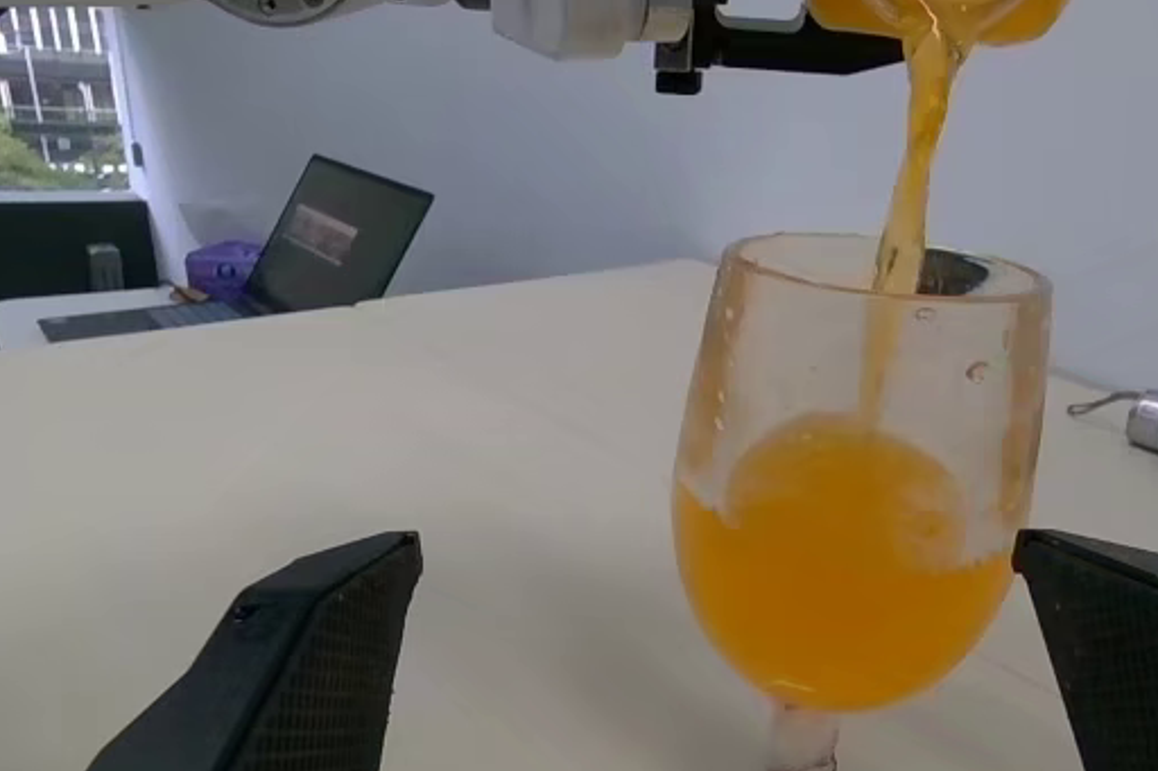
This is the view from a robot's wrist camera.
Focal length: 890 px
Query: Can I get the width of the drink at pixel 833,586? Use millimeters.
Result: 60
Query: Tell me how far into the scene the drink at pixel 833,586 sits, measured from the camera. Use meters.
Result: 0.167
